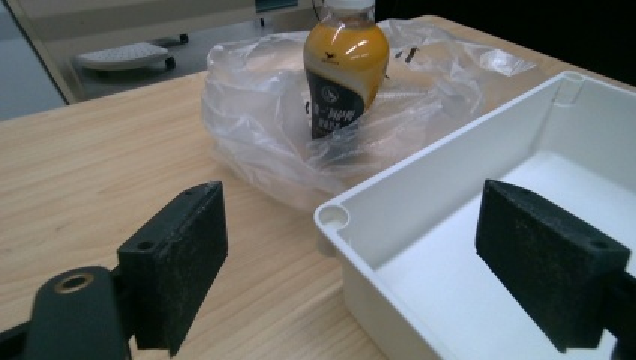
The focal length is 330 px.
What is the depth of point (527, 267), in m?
0.078
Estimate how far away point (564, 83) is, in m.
0.291
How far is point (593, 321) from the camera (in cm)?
6.6
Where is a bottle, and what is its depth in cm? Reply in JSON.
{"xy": [345, 68], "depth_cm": 20.9}
